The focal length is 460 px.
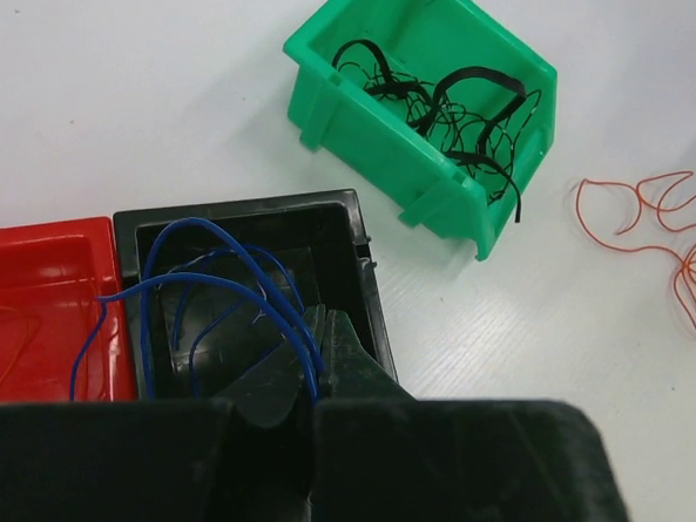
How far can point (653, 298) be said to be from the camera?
382 millimetres

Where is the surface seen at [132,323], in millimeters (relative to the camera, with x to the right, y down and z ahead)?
(-97, 28, 203)

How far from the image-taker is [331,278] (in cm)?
27.5

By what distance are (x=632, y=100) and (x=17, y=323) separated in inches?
20.39

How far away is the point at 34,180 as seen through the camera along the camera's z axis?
0.275 meters

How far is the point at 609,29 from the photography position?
44.2cm

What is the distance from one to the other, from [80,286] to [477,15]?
0.979 ft

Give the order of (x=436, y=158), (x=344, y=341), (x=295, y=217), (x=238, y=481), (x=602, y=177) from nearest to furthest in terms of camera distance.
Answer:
(x=238, y=481), (x=344, y=341), (x=295, y=217), (x=436, y=158), (x=602, y=177)

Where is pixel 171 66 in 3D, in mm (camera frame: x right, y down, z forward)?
(-121, -134, 315)

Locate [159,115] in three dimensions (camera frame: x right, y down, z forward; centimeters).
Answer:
(-12.6, -9.7, 30.5)

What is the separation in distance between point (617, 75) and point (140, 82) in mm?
416

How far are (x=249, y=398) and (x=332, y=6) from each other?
0.259m

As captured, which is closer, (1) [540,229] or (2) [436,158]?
(2) [436,158]

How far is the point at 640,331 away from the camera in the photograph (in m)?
0.371

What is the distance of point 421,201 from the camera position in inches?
11.81

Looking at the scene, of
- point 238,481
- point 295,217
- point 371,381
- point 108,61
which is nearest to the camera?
point 238,481

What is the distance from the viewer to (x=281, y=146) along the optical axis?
32.4 centimetres

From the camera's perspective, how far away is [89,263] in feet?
0.744

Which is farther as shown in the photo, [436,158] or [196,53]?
[196,53]

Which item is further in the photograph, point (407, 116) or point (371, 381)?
point (407, 116)

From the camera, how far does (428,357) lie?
317 mm

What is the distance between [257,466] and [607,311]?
38.6 centimetres

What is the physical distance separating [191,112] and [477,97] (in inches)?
8.13
